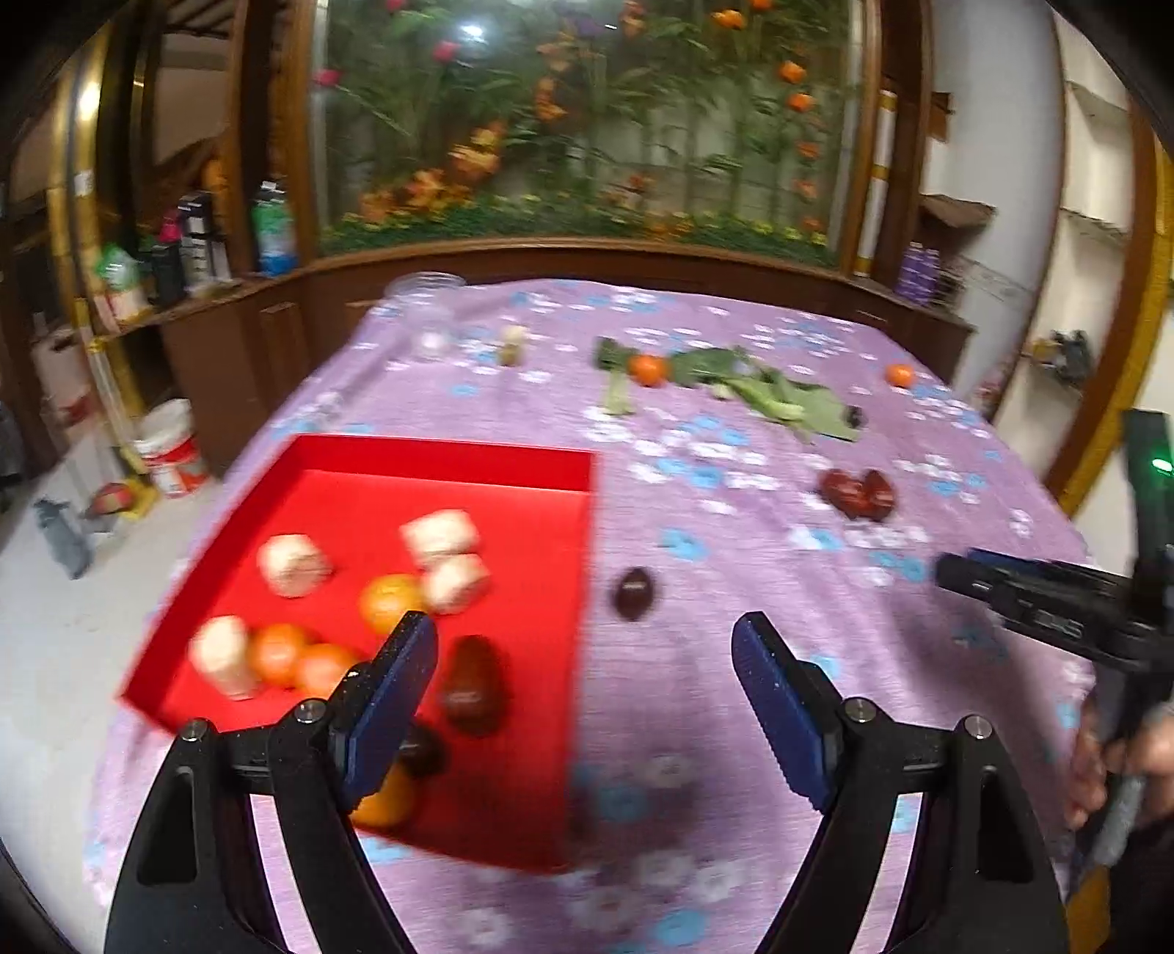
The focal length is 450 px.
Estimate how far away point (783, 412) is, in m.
0.383
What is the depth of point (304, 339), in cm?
121.2
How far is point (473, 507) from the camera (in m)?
0.286
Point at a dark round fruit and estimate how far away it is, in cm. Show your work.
Position in the image: (633, 594)
Endpoints: (619, 614), (649, 573)
Size in pixels = √((649 − 619)² + (614 − 573)²) = 51 px
Physical size ≈ 2.6 cm
Distance = focal length × physical size / size in pixels = 450 × 2.6 / 51 = 22.9 cm
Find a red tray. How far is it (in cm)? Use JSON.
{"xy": [499, 806], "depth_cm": 15.1}
